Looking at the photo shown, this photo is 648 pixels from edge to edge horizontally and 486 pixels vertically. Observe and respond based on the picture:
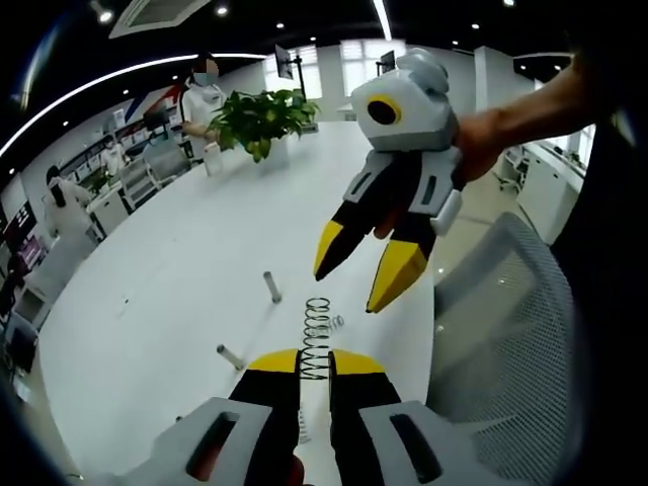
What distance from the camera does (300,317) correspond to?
28.9 centimetres

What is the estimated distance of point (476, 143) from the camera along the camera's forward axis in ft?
0.456

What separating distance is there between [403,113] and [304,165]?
26.82 inches

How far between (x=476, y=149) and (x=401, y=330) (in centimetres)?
23.2

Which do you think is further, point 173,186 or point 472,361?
point 173,186

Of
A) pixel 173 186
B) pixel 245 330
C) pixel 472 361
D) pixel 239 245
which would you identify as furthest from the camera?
pixel 173 186

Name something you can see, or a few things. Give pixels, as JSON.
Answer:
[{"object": "spring", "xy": [317, 340]}]

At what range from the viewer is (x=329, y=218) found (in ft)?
1.517

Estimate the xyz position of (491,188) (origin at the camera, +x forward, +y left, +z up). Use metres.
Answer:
(2.084, -2.333, 0.864)

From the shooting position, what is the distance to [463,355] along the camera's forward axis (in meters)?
0.213

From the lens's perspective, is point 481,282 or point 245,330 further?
point 245,330

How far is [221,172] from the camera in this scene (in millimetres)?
845

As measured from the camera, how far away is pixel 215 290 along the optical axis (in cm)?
34.2

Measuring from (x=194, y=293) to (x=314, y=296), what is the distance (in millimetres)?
221

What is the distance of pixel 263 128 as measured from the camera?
59.6 centimetres

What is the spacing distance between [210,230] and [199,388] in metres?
0.384

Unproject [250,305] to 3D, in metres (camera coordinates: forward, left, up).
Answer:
(0.312, 0.105, -0.081)

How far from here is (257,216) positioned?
50.5cm
